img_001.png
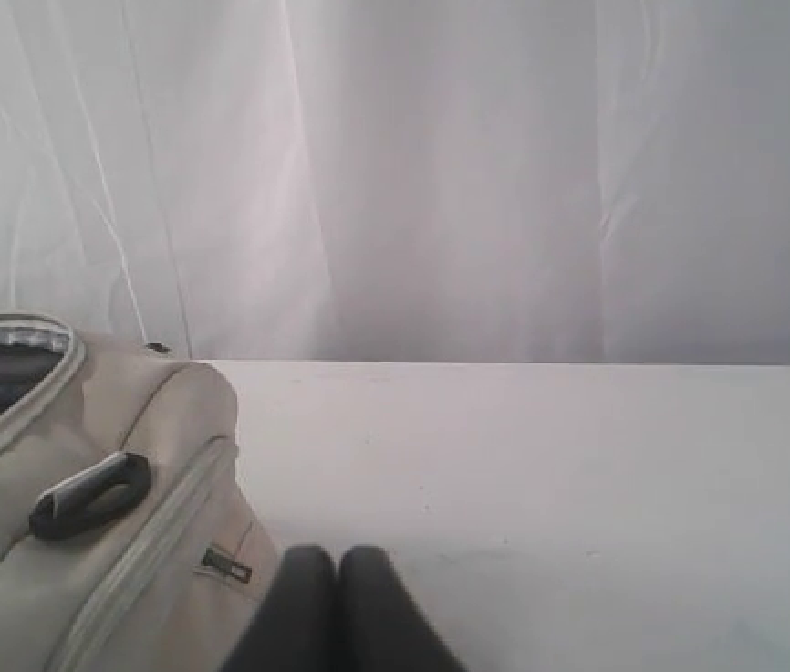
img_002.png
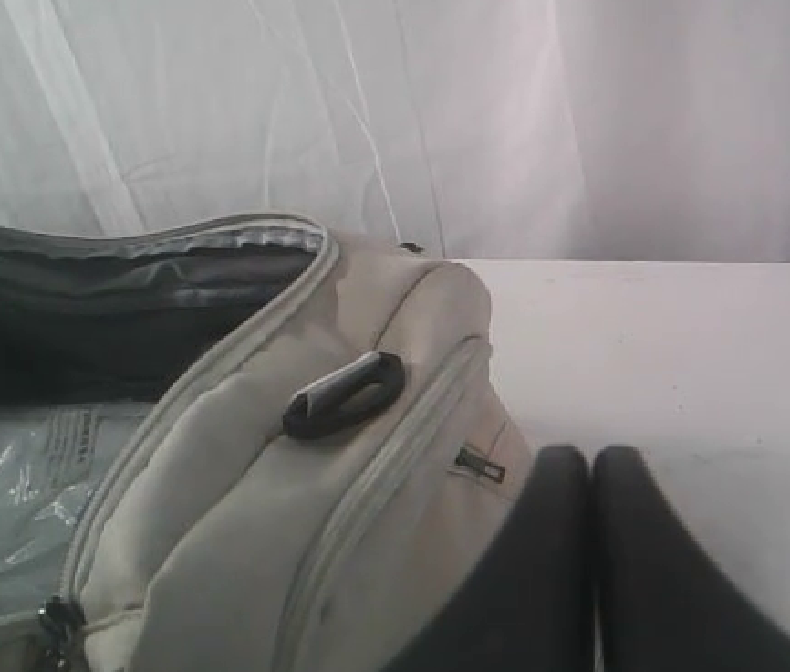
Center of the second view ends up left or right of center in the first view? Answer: left
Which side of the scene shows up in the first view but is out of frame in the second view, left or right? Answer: right
